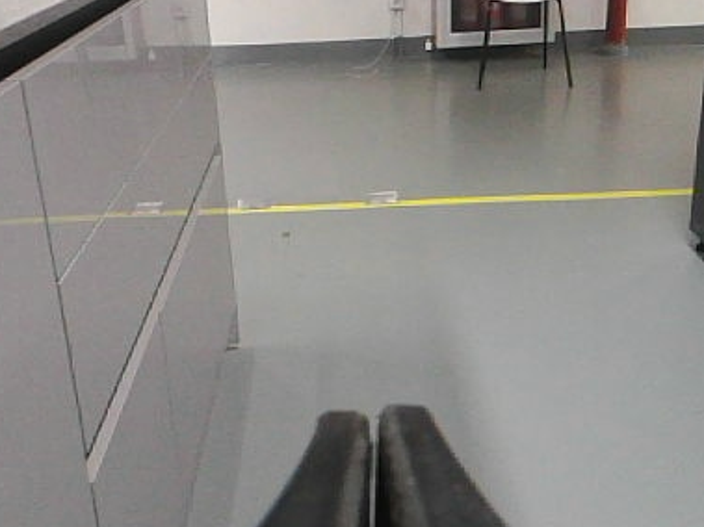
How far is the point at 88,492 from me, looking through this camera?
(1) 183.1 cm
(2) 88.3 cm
(2)
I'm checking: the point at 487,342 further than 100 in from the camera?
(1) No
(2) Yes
(1)
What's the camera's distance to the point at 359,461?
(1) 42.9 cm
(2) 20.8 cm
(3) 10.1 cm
(3)
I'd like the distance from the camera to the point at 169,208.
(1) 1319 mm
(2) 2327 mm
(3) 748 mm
(1)
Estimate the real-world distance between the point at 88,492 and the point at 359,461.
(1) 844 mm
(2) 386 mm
(1)
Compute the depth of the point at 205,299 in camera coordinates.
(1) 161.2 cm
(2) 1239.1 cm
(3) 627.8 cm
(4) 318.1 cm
(1)
